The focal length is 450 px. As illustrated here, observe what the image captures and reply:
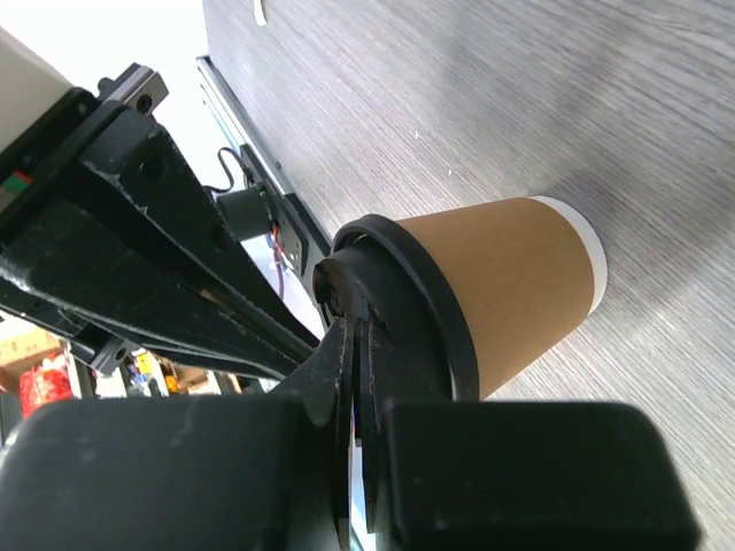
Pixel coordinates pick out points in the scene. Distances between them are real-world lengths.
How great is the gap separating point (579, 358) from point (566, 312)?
54mm

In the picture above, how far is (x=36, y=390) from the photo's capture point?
10.857 feet

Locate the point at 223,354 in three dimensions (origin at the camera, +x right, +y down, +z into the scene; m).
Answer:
(-0.048, 0.026, 0.148)

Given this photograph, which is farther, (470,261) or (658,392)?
(658,392)

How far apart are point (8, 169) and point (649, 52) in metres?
0.19

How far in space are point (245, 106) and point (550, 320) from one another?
0.51 metres

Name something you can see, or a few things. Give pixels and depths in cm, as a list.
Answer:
- takeout coffee (505, 286): 15.3 cm

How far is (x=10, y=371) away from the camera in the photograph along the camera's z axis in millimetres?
3363

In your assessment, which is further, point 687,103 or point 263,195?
point 263,195

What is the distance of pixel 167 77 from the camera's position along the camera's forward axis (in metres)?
0.71

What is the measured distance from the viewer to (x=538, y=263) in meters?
0.16

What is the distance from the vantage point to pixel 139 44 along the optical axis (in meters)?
0.65

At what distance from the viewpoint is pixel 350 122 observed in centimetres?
33.3

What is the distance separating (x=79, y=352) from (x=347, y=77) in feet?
0.80

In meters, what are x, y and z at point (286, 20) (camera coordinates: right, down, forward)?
(-0.069, -0.213, 0.372)

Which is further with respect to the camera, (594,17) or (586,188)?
(586,188)

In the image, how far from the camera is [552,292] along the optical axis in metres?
0.17

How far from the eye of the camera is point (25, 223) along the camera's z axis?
0.11 metres
